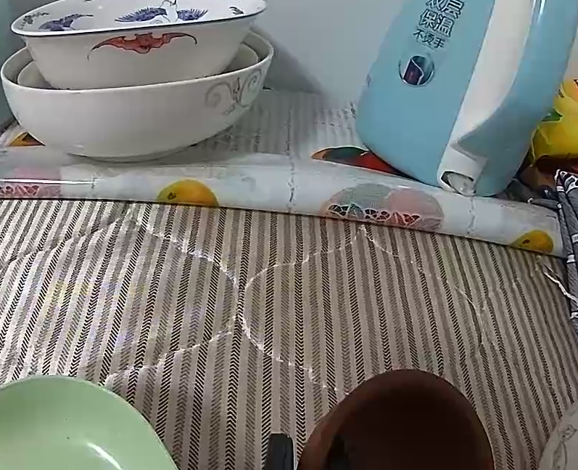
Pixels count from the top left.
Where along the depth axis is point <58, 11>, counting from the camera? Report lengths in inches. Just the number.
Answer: 10.7
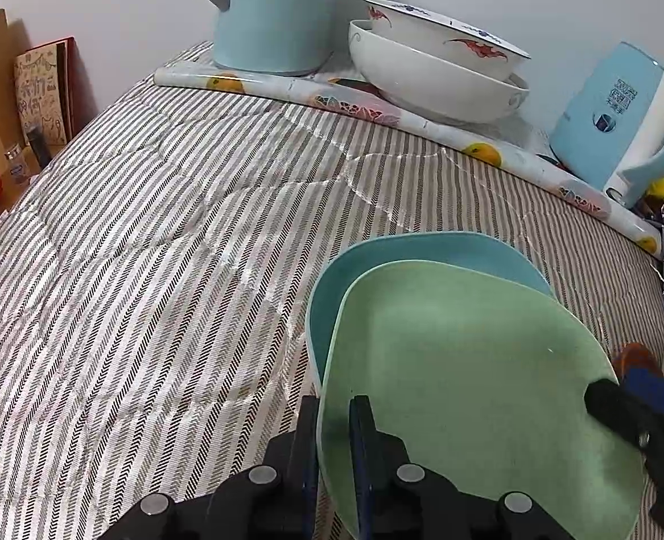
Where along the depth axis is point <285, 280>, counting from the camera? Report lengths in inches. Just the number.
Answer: 6.8
